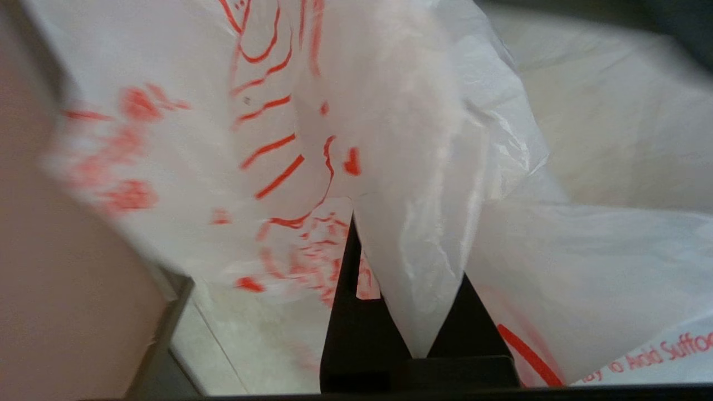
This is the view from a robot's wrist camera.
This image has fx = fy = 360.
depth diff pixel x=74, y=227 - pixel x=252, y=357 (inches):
-8.3
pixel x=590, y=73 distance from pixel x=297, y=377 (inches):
23.3
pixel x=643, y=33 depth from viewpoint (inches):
15.9
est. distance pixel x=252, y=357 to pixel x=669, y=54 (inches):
26.7
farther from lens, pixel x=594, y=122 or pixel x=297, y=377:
pixel x=297, y=377
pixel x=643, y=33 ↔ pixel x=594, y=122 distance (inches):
4.1
